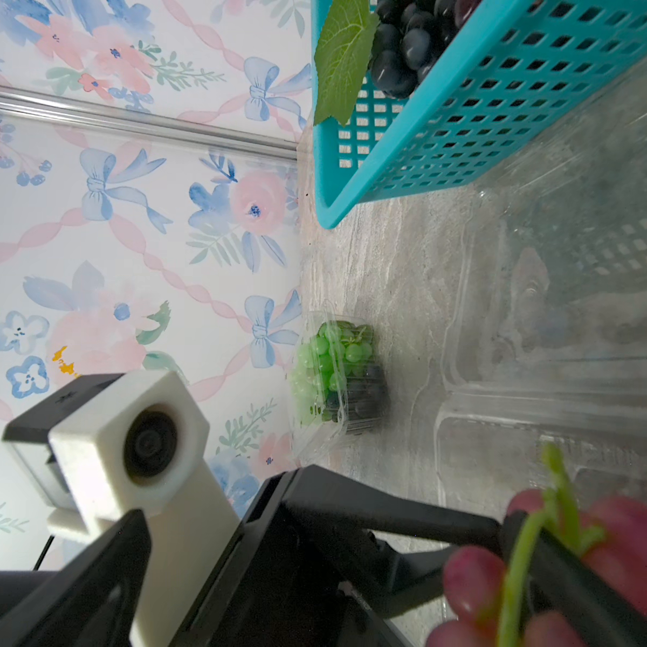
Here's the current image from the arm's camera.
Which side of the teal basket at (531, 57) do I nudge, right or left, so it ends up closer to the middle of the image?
Right.
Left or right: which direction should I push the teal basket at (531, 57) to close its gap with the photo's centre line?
Left.
